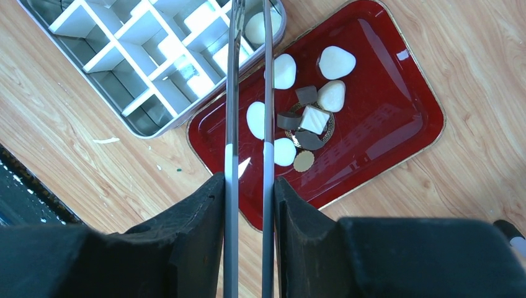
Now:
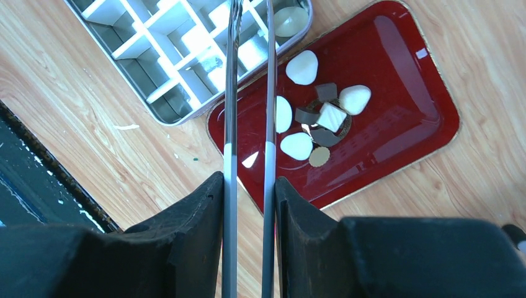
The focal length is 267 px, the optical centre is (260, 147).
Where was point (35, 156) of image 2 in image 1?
[13, 175]
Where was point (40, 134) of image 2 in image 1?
[18, 152]
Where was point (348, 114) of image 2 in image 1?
[330, 116]
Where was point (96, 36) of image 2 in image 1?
[65, 50]
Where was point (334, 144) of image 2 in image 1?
[319, 148]
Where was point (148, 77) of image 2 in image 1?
[125, 88]
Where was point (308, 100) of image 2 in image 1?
[289, 105]
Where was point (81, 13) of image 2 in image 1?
[48, 27]
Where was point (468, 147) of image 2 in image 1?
[454, 144]
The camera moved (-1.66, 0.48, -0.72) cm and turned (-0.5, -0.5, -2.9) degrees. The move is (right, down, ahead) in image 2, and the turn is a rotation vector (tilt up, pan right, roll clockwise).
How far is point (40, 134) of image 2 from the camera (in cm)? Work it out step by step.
In image 1: (18, 152)
Lens distortion: small
Corrected for the turn = (18, 152) rotated by (0.5, 0.5, 2.9) degrees = (22, 138)
Shift in x = 22 - 40 = -18 px
Pixels from centre = 22 - 260 = -238 px
Depth = (focal length · move right - pixels from centre · move ahead) / shift = (267 · (-1.66) - (-238) · (-0.72)) / (-18) = (-443.22 - 171.36) / (-18) = -614.58 / (-18) = 34.1 cm
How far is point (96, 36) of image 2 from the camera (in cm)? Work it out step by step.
In image 1: (65, 50)
Lens distortion: small
Corrected for the turn = (65, 50) rotated by (0.5, 0.5, 2.9) degrees = (73, 38)
Shift in x = 73 - 96 = -23 px
Pixels from centre = 73 - 260 = -187 px
Depth = (focal length · move right - pixels from centre · move ahead) / shift = (267 · (-1.66) - (-187) · (-0.72)) / (-23) = (-443.22 - 134.64) / (-23) = -577.86 / (-23) = 25.1 cm
